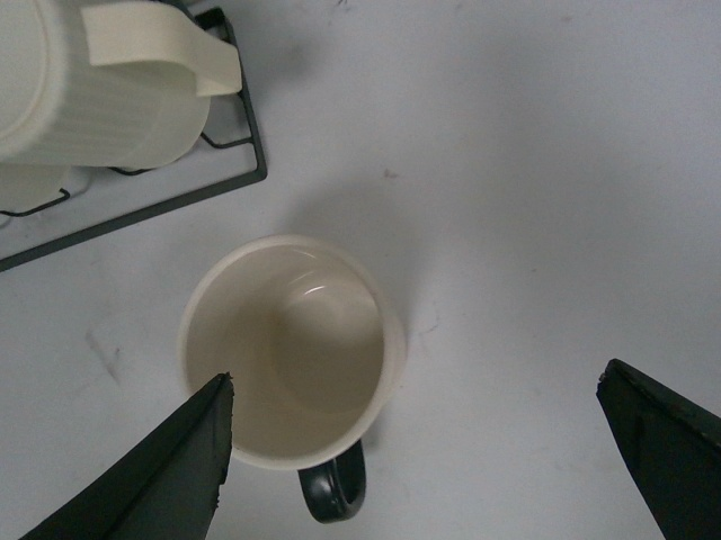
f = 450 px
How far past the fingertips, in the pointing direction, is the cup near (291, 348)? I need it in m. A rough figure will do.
0.13 m
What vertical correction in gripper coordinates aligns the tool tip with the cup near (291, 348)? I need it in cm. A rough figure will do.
10 cm down
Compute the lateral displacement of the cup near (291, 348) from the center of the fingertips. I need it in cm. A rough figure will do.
5 cm to the left
